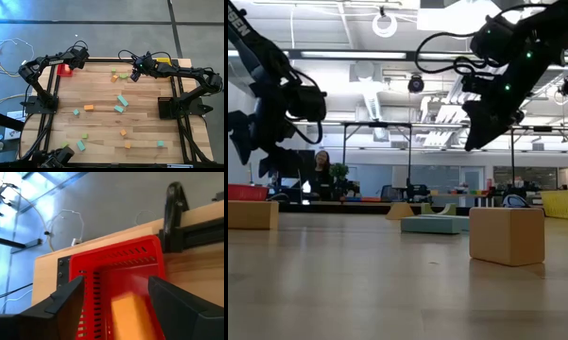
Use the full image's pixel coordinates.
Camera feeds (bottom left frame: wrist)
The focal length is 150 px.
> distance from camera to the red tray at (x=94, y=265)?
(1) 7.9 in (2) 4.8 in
1
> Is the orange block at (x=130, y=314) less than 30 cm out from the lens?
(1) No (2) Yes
2
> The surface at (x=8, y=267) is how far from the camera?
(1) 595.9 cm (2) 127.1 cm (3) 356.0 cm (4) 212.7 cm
4
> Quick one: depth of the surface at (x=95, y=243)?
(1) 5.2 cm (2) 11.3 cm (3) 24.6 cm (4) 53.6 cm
3
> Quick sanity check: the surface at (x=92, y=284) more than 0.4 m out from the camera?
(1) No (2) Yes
1
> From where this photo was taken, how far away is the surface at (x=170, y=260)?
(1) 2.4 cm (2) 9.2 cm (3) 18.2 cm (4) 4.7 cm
3
